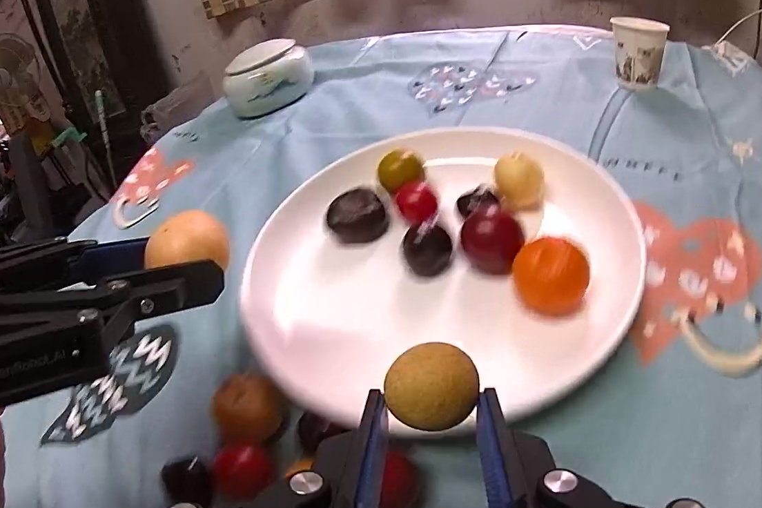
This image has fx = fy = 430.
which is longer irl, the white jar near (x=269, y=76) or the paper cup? The white jar
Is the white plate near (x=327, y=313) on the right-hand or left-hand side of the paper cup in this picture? Left
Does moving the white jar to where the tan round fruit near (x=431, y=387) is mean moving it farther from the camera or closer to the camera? Closer
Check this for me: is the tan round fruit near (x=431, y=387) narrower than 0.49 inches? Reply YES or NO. NO
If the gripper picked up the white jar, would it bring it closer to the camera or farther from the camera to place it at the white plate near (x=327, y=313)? Closer
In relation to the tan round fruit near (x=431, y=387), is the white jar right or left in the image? Left
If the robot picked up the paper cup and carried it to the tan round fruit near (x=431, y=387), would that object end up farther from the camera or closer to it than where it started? Closer
